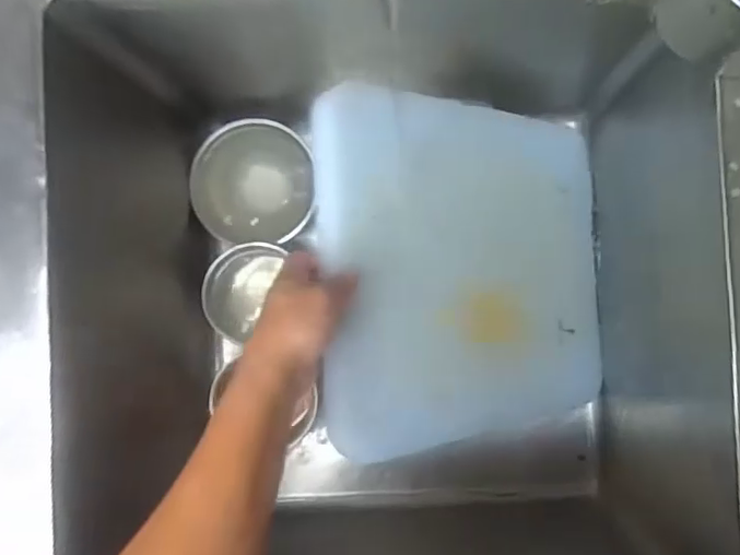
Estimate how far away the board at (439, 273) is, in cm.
67.8
